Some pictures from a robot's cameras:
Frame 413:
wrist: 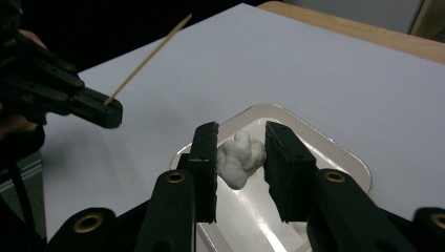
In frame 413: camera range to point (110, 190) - 0.252m
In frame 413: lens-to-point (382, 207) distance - 0.193m
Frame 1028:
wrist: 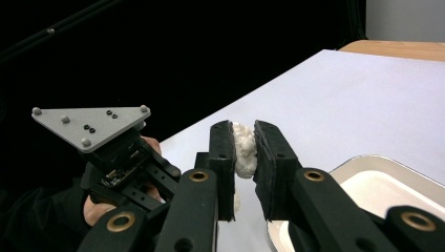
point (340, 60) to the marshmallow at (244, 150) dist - 0.501m
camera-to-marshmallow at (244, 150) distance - 0.096m
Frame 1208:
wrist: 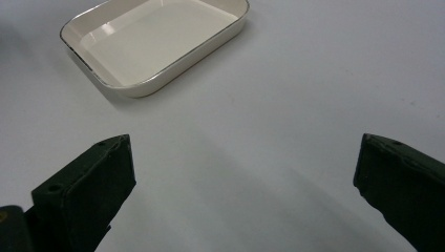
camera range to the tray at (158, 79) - 0.169m
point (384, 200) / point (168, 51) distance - 0.192m
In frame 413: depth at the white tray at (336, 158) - 0.225m
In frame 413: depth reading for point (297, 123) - 0.256m
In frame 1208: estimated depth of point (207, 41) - 0.182m
